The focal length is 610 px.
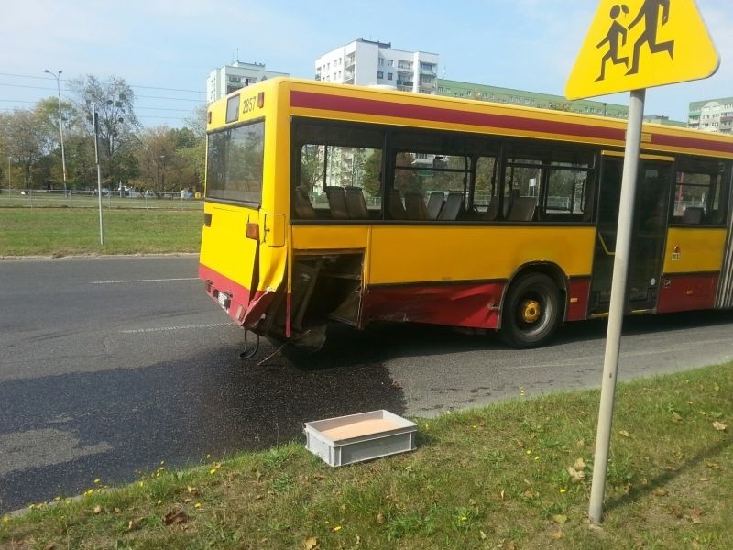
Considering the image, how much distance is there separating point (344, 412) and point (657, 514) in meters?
2.71

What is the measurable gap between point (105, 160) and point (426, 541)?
72862mm

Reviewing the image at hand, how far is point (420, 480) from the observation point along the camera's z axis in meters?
3.64

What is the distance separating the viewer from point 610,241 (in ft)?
26.6

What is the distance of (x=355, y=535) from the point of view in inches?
122

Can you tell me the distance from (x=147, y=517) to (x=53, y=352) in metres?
4.39

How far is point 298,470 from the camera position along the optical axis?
3.79 m

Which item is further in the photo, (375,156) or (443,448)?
(375,156)

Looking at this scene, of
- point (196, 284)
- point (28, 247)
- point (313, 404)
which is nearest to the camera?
point (313, 404)

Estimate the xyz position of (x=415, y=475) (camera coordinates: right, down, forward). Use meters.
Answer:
(0.30, 1.22, 3.71)

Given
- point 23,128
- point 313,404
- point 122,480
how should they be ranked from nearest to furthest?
point 122,480, point 313,404, point 23,128

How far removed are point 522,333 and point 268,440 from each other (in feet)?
13.7

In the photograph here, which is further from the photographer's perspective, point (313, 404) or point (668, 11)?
point (313, 404)

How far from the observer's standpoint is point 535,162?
24.4ft

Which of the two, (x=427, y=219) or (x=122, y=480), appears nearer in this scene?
(x=122, y=480)

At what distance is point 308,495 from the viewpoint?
3482mm

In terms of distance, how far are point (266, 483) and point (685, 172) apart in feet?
24.9

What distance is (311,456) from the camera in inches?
158

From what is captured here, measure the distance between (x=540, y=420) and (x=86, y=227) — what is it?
20.7m

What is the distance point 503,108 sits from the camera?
7.05m

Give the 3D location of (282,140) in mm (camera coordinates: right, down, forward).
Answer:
(-809, -1295, 5852)

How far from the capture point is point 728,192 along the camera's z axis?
906 centimetres

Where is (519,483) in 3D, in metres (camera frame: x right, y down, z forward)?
(0.92, 1.25, 3.64)
